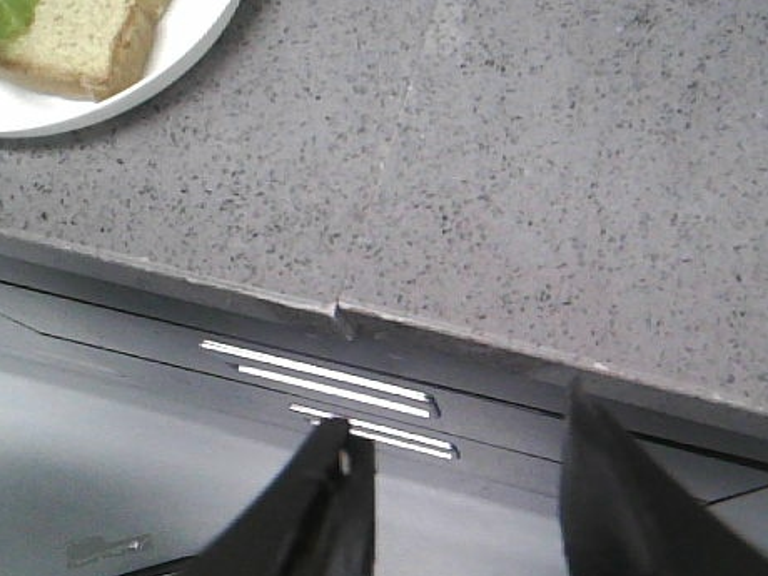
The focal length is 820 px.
The bread sideways from the fingers: how far? Answer in a sentence. I need to move sideways to line up with the bread, and the move is 14.3 cm to the left.
Forward distance along the tool axis, fingertips to the bread? Answer in a sentence. Along the tool axis, the bread sits beyond the tool tip by 22.7 cm.
in my own camera frame should I move up or down so I'm pointing straight at the bread
Answer in a sentence. In the gripper's camera frame, the direction toward the bread is up.
